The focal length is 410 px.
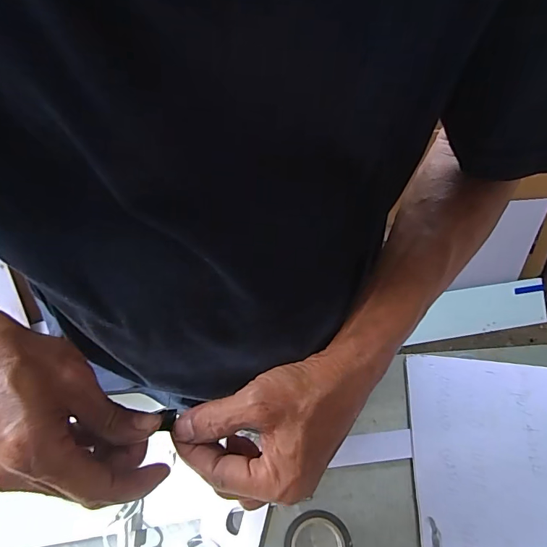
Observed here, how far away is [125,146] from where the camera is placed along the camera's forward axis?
0.204 meters

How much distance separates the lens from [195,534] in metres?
0.359

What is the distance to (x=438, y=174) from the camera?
1.080 ft

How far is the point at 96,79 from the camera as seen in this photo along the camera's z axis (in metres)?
0.180

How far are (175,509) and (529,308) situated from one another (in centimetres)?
141.2

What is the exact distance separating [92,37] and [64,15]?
0.011 meters

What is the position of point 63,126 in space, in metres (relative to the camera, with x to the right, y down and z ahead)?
(-0.095, -0.066, 0.196)

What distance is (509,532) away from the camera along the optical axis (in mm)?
356

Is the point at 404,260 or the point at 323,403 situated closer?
the point at 323,403

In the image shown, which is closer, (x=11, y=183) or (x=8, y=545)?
(x=11, y=183)

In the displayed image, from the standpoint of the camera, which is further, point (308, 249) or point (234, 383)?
point (234, 383)

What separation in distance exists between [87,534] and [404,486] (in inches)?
11.90

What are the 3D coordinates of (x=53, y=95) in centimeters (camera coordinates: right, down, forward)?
(-9.3, -7.5, 18.4)

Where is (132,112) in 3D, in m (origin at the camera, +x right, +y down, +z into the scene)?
(-0.063, -0.071, 0.193)

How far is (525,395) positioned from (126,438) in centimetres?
41.9

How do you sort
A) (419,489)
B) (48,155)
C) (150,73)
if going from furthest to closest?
(419,489) > (48,155) > (150,73)

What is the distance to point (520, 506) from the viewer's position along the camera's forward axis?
1.216ft

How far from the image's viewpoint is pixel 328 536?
0.365 metres

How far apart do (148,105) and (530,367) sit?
0.479 m

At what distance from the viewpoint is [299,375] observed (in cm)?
24.0

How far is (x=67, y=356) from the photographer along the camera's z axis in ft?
0.783

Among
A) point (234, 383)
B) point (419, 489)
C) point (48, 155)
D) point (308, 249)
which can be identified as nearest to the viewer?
point (48, 155)

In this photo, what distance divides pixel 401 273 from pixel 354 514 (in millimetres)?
246
